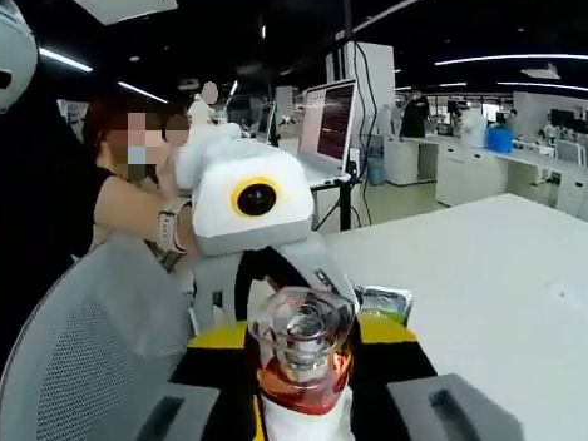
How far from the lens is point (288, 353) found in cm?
9.2

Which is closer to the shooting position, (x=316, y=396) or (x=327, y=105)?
(x=316, y=396)

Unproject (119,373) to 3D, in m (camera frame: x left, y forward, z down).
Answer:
(0.210, 0.226, 0.188)

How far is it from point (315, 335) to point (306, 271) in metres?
0.069

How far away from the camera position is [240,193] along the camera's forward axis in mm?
140

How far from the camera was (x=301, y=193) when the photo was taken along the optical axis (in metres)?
0.156

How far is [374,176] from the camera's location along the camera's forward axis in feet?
11.719

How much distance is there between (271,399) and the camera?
96 millimetres

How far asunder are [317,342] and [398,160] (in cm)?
358.8

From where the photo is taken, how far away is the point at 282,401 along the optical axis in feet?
0.309

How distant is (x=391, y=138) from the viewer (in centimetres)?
335.8

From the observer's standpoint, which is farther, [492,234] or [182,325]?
[492,234]

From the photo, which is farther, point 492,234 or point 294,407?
point 492,234

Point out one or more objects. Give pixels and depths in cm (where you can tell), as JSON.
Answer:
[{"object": "small green packet", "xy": [383, 302], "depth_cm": 38.2}, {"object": "monitor", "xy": [330, 127], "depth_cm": 66.4}, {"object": "bottle", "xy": [301, 367], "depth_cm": 9.3}, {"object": "chair", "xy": [94, 355]}]

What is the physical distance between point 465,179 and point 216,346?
9.539 ft

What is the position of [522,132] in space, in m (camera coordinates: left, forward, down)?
(-4.189, 3.284, -1.552)

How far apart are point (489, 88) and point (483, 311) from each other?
551.2cm

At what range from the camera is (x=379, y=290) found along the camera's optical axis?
41.4 cm
